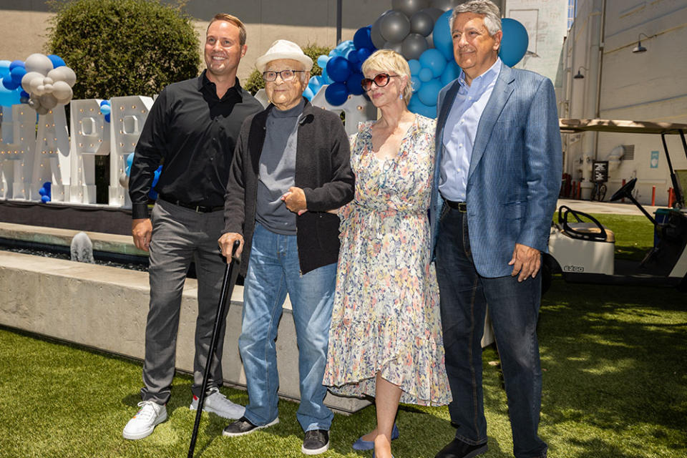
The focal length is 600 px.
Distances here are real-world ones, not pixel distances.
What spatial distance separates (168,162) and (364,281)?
4.66 feet

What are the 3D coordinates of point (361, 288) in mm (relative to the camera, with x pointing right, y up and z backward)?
(87, -296, -2977)

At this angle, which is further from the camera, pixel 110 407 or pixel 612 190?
pixel 612 190

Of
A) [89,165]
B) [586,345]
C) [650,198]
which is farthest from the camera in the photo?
[650,198]

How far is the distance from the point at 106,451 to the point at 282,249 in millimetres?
1451

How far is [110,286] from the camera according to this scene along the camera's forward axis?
4711 millimetres

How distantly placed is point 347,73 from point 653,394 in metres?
5.75

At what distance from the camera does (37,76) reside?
32.7 feet

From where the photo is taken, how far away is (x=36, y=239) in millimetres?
8648

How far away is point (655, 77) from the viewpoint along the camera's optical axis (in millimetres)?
27359

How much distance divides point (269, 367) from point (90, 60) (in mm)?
18173

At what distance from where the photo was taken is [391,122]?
2996 mm

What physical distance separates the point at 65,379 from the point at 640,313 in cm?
577

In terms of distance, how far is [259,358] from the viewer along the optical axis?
332cm

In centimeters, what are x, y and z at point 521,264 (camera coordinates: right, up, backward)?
(80, -16, -272)

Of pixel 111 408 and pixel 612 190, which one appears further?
pixel 612 190

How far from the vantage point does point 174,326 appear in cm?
358

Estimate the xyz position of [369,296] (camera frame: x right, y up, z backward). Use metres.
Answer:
(0.13, -0.33, -2.95)

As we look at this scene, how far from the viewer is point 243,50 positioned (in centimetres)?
363

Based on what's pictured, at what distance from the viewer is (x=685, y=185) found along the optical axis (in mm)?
7621

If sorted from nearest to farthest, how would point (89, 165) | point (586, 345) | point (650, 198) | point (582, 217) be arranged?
point (586, 345)
point (89, 165)
point (582, 217)
point (650, 198)

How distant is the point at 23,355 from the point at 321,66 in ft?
28.3
